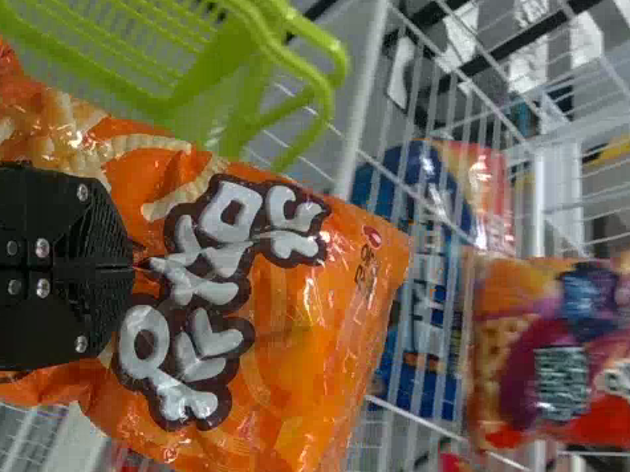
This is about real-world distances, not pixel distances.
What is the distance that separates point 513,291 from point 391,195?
0.532 feet

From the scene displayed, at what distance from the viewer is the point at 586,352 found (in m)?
0.33

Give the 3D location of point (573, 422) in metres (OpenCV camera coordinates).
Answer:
(0.166, 0.120, 0.329)

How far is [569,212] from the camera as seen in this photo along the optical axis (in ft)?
5.49

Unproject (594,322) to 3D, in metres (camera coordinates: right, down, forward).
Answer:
(0.183, 0.057, 0.340)

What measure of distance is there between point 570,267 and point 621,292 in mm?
38

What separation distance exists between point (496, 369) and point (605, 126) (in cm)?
30.0

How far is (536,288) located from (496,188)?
16.8 cm

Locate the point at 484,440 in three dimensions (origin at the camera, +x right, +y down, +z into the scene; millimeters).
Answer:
(117, 141, 352)

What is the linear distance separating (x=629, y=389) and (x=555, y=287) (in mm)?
81

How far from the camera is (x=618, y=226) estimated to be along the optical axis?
126.9 centimetres

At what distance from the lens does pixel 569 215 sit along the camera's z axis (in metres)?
1.67

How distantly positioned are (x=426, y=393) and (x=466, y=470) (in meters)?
0.09

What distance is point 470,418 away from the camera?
0.36 meters

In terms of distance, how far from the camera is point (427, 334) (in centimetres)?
44.3

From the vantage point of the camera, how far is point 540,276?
377 millimetres

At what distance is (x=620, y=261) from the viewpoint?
36.3cm

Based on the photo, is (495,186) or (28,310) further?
(495,186)

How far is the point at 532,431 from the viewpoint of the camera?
34.1 centimetres
